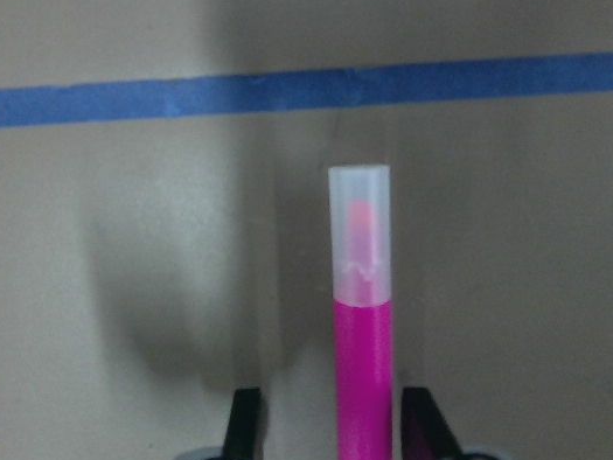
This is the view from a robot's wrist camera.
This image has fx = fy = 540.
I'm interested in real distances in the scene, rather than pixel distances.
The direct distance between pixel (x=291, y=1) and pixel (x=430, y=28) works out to 3.8 centimetres.
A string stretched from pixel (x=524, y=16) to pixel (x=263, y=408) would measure 13.3 centimetres.
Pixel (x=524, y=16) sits 14.5 centimetres from the camera.
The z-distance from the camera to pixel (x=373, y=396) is 14.4 centimetres.
